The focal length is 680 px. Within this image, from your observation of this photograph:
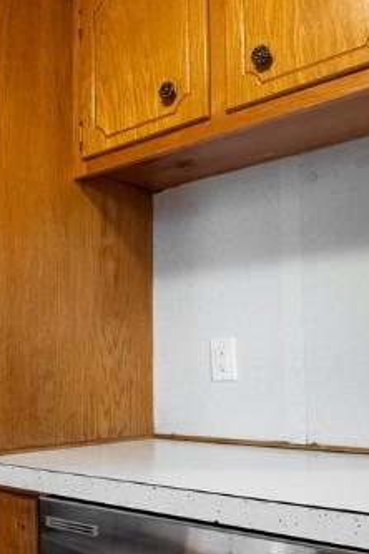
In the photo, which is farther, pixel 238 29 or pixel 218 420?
pixel 218 420

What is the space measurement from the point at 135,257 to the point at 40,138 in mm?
446

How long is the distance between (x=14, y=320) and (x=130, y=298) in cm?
43

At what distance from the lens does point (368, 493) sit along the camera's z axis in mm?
1048

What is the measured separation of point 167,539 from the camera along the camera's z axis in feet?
3.64

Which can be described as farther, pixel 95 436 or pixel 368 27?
pixel 95 436

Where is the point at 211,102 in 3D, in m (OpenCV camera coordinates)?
(0.06, -0.39, 1.57)

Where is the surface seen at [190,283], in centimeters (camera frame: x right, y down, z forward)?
(1, 2, 197)

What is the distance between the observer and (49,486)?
1.30m

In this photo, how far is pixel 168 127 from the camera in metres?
1.64

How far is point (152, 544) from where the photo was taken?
113cm

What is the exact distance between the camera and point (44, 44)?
180cm

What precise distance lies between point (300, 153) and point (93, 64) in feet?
1.91

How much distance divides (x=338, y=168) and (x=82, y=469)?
95cm

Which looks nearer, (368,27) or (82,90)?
(368,27)

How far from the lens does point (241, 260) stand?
1857 mm

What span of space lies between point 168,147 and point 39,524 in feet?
2.96

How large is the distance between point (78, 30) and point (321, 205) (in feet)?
2.62

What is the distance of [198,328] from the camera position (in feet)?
6.33

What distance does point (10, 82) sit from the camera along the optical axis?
5.57 ft

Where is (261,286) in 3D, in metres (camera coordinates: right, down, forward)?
(0.19, 0.03, 1.81)
